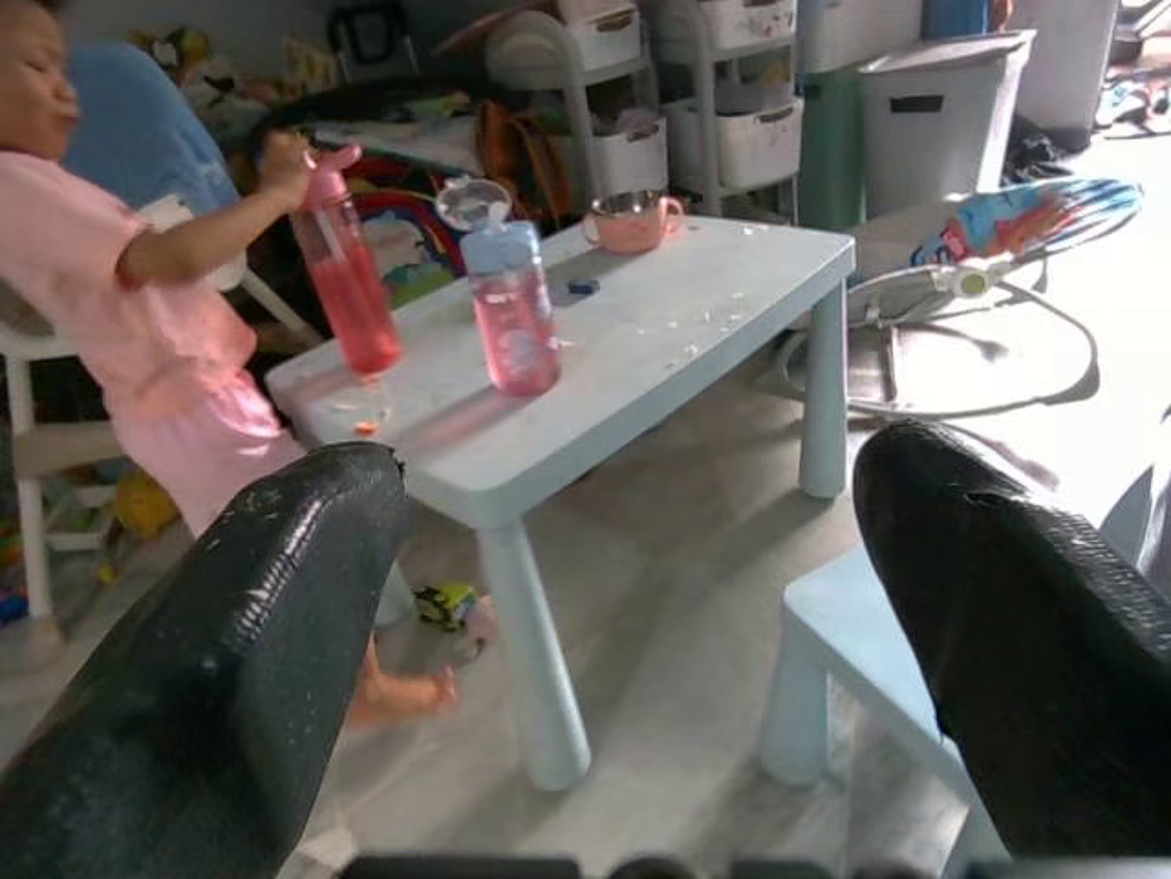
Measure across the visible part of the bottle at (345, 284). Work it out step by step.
Physical size ≈ 26.2 cm
Endpoints: (320, 158), (365, 377)
Size in pixels = √((365 − 320)² + (377 − 158)²) = 224 px
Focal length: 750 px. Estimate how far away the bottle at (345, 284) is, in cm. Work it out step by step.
Distance from the camera = focal length × physical size / size in pixels = 750 × 26.2 / 224 = 87.7 cm
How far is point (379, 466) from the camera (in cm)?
9.6
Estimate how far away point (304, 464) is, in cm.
8.8
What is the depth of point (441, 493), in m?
0.721
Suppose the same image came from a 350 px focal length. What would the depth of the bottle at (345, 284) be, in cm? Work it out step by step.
Distance from the camera = focal length × physical size / size in pixels = 350 × 26.2 / 224 = 40.9 cm
